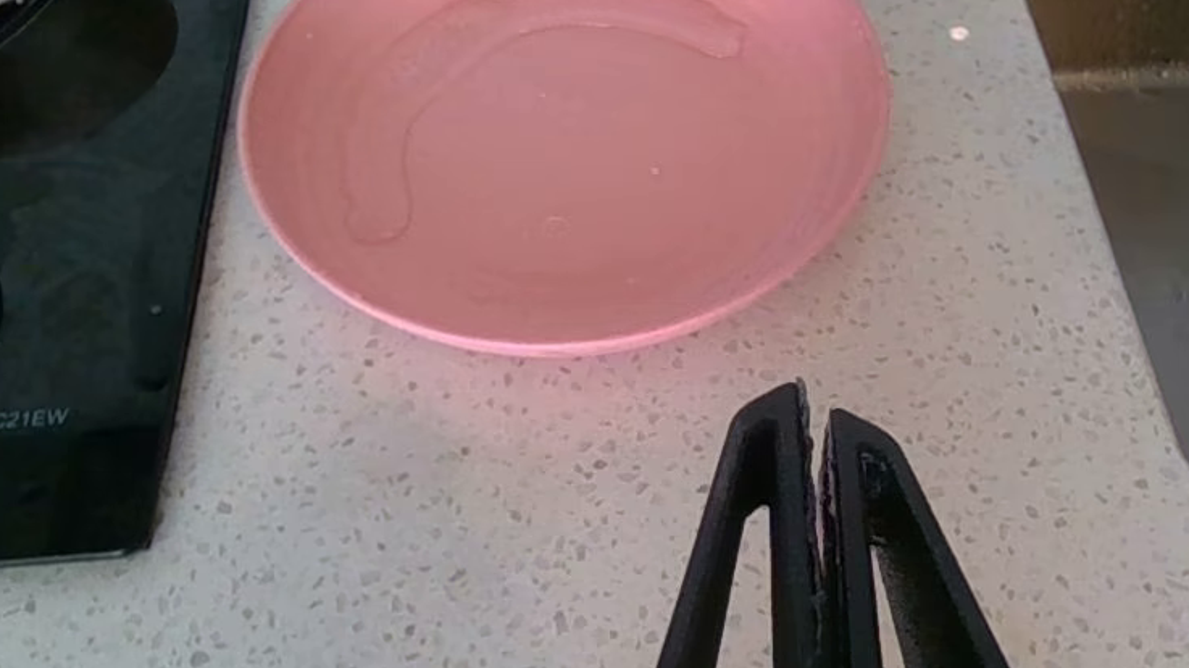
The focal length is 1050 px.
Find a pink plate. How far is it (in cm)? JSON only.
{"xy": [562, 112], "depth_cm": 36.6}
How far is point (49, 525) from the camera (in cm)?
28.8
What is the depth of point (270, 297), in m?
0.33
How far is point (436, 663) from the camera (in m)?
0.28
